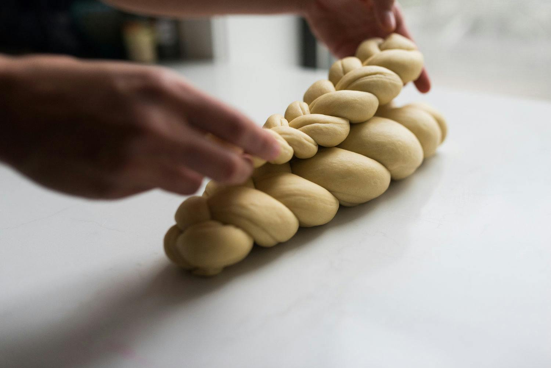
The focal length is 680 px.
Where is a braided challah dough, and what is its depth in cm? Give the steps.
Location: (316, 159)
Edges: (179, 265), (422, 67)
Span in pixels = √((422 − 179)² + (265 − 67)²) = 313 px
Real span ≈ 25.0 cm
Depth = focal length × real span / span in pixels = 680 × 25.0 / 313 = 54.3 cm
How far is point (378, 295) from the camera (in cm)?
47.1
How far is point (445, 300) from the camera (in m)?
0.466
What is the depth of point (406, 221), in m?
0.553
